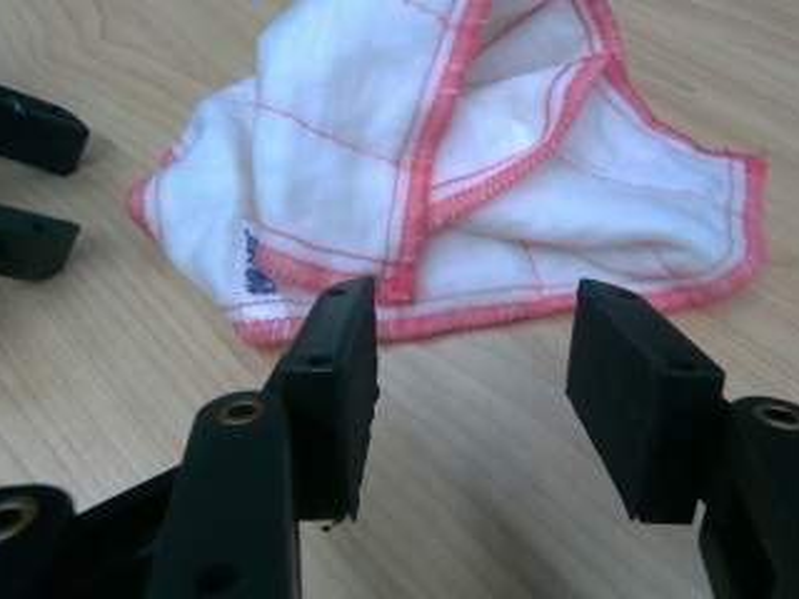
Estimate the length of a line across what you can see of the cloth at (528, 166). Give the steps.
True size ≈ 21.6 cm
Endpoints: (152, 174), (759, 162)
Apparent size = √((759 - 152)² + (174 - 162)²) = 607 px
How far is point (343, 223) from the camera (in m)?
0.163
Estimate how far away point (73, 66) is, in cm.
24.0
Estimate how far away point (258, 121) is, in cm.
15.8
